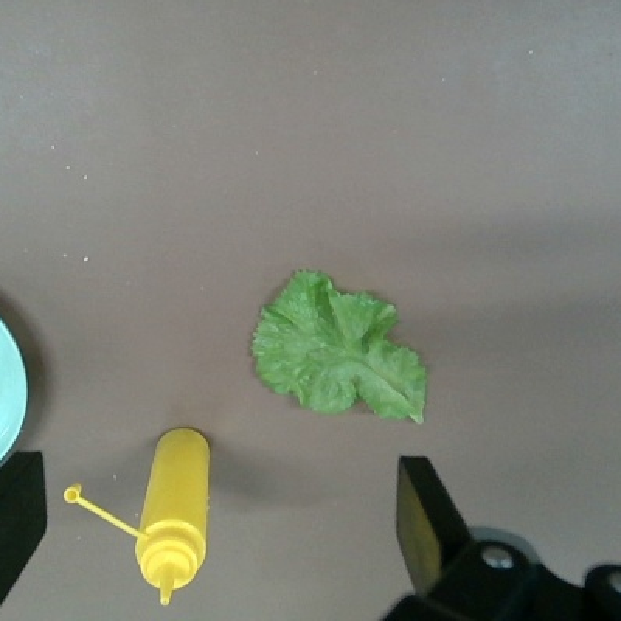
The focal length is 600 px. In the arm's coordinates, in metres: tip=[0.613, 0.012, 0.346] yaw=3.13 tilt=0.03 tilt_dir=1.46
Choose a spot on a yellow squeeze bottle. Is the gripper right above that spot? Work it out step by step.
Yellow squeeze bottle: at (171, 547)
Where the gripper would land: (250, 259)
Offset right in the image ≈ -0.052 m
Offset up in the image ≈ -0.167 m
Image right, in the arm's axes = (cos(yaw), sin(yaw)) = (cos(3.13), sin(3.13)) = (-1.000, 0.012)
Image up, in the arm's axes = (-sin(yaw), cos(yaw)) = (-0.012, -1.000)
Move = offset right × image right + offset up × image up = -0.052 × (-1.000, 0.012) + (-0.167) × (-0.012, -1.000) = (0.054, 0.166) m
New position = tip + move = (0.613, 0.012) + (0.054, 0.166) = (0.667, 0.178) m
Length of the move = √(0.054² + 0.166²) = 0.175 m
Lined up (within 0.02 m)? 0.175 ≥ 0.02, so no
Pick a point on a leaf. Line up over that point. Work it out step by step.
Leaf: at (322, 350)
Where the gripper would land: (250, 259)
Offset right in the image ≈ 0.060 m
Offset up in the image ≈ -0.078 m
Image right, in the arm's axes = (cos(yaw), sin(yaw)) = (cos(3.13), sin(3.13)) = (-1.000, 0.012)
Image up, in the arm's axes = (-sin(yaw), cos(yaw)) = (-0.012, -1.000)
Move = offset right × image right + offset up × image up = 0.060 × (-1.000, 0.012) + (-0.078) × (-0.012, -1.000) = (-0.059, 0.079) m
New position = tip + move = (0.613, 0.012) + (-0.059, 0.079) = (0.554, 0.091) m
Length of the move = √((-0.059)² + 0.079²) = 0.099 m
Lined up already (within 0.02 m)? 0.099 ≥ 0.02, so no
